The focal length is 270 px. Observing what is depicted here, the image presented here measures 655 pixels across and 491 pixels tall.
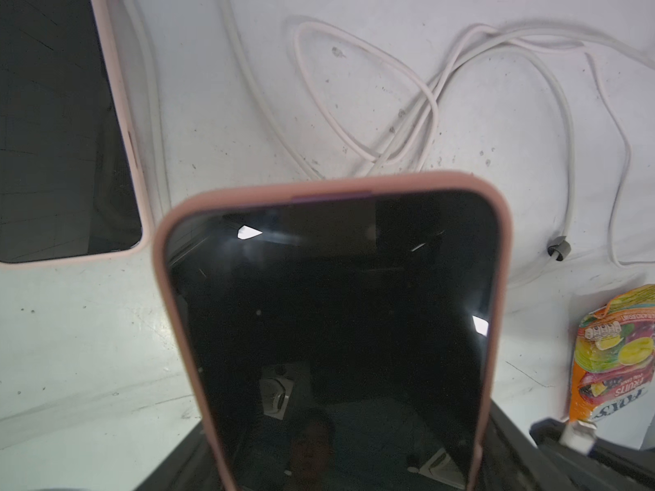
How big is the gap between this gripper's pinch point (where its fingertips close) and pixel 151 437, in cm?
17.9

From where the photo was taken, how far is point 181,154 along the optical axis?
6.58 inches

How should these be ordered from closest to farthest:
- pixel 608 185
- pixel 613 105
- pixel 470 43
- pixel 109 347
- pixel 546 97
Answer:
pixel 109 347
pixel 470 43
pixel 546 97
pixel 613 105
pixel 608 185

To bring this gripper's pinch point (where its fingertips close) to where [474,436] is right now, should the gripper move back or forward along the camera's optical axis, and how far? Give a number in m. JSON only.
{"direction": "back", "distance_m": 0.026}

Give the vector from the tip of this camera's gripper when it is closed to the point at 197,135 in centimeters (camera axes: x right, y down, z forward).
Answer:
(-8.1, -11.2, 7.2)

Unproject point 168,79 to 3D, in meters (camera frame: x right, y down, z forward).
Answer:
(-0.088, -0.087, 0.158)

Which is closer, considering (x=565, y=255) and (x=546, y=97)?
(x=546, y=97)

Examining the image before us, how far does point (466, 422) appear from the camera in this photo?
70 mm

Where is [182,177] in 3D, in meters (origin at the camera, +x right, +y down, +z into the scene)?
(-0.087, -0.038, 0.170)

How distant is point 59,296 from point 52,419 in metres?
0.076

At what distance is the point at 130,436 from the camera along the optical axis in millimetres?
193

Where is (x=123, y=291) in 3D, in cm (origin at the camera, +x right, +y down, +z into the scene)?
(-12.4, 2.7, 17.4)

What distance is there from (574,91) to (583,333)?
233 millimetres

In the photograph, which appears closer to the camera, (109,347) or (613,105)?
(109,347)

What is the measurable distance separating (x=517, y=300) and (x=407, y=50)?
23.9 centimetres

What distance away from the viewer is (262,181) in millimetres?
182

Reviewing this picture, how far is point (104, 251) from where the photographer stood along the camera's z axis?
0.158 meters

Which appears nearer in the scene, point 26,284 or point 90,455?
point 26,284

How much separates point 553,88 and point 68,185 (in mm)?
355

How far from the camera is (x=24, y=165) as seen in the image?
0.142 metres

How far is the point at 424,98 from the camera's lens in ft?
0.646

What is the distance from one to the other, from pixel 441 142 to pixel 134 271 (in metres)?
0.229

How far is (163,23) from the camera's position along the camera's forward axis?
15.3cm

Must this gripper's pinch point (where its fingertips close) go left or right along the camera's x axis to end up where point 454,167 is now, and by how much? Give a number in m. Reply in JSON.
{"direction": "right", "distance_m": 0.099}

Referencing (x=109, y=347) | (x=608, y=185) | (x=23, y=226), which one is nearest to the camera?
(x=23, y=226)

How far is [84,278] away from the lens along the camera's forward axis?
16.7 cm

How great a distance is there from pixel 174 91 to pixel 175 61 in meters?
0.015
